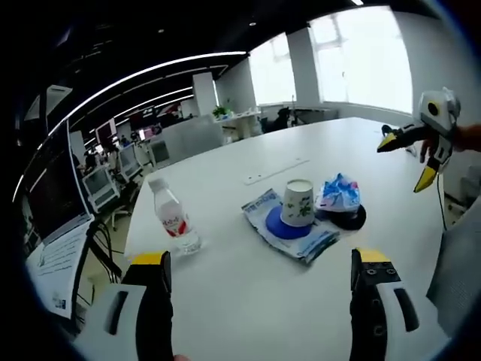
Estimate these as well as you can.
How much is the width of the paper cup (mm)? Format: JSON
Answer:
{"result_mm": 58}
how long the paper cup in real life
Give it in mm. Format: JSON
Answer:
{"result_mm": 95}
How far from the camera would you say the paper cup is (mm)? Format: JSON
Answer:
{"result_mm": 291}
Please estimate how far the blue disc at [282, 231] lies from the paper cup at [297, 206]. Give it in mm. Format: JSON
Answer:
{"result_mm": 61}
